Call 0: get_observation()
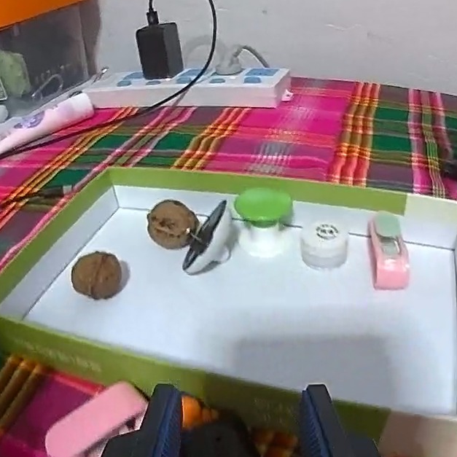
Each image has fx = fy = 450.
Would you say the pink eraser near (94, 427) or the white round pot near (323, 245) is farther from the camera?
Of the pink eraser near (94, 427) and the white round pot near (323, 245), the one with the larger depth is the white round pot.
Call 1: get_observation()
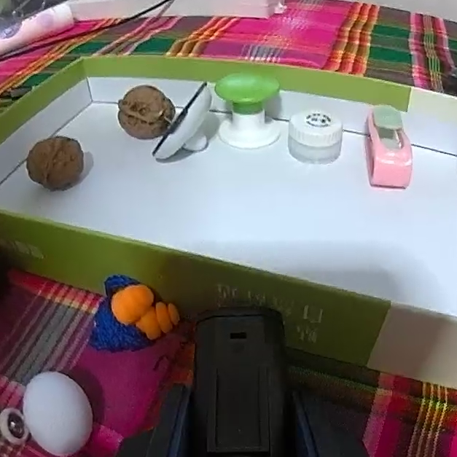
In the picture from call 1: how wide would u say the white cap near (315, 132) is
The real-world width of the white cap near (315, 132) is close to 0.026 meters.
